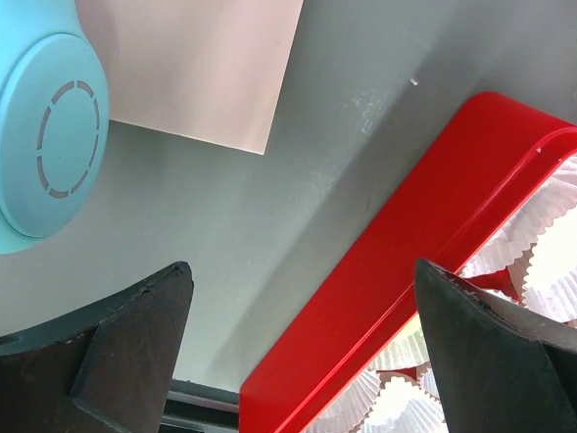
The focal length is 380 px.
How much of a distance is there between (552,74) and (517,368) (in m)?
0.157

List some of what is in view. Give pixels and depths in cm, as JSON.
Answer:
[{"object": "pink sheet", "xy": [197, 54], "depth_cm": 14.2}]

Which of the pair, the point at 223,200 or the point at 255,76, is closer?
the point at 255,76

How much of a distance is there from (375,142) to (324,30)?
0.055m

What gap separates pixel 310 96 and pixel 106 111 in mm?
83

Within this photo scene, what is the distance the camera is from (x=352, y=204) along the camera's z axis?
19.8 cm

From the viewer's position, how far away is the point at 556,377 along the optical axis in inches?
2.46

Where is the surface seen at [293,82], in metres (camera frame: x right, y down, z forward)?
(0.002, -0.058, 0.166)

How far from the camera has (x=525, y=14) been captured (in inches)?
6.24

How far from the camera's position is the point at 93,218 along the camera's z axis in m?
0.190

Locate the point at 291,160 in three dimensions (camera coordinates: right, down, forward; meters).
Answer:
(0.001, -0.027, 0.183)

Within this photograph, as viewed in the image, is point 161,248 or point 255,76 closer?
point 255,76

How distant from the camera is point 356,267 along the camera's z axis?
0.197 meters

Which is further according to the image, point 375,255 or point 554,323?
point 375,255

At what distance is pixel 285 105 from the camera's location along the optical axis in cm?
17.0

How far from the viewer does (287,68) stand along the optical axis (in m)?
0.162

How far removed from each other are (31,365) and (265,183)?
0.442ft

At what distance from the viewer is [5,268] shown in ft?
0.656
